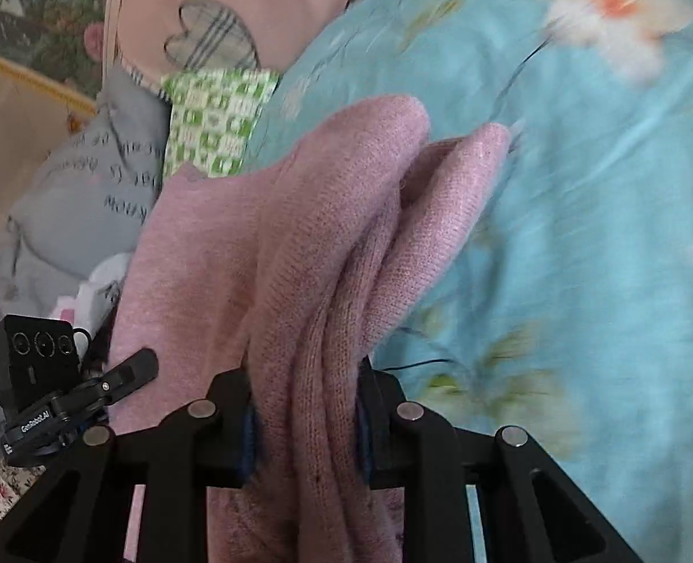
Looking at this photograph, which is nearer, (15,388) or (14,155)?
(15,388)

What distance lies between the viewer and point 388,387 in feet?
0.327

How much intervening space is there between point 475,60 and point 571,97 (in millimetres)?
78

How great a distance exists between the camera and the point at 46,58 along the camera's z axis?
765 millimetres

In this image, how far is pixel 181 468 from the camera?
0.061 m

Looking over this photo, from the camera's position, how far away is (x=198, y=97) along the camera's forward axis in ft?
1.740

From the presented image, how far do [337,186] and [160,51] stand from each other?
0.637m

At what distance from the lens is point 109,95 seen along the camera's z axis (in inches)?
23.22

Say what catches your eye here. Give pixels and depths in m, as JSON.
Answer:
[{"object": "grey printed quilt", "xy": [77, 207], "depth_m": 0.519}, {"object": "green-and-white checked pillow", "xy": [214, 121], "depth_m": 0.533}, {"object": "blue bedspread", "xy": [593, 218], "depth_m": 0.128}]

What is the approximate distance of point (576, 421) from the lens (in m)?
0.108

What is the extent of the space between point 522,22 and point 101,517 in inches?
11.50

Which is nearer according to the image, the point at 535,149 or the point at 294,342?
the point at 294,342

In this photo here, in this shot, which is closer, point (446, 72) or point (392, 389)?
point (392, 389)

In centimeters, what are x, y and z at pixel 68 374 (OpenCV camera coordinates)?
(-22.9, 8.5, 22.1)

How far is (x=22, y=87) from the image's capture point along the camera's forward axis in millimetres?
952

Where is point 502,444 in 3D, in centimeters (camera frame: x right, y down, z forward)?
(3.8, 3.9, 7.2)

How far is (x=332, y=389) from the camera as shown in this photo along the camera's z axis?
9.7 centimetres

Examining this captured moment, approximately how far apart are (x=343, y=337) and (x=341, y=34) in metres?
0.400
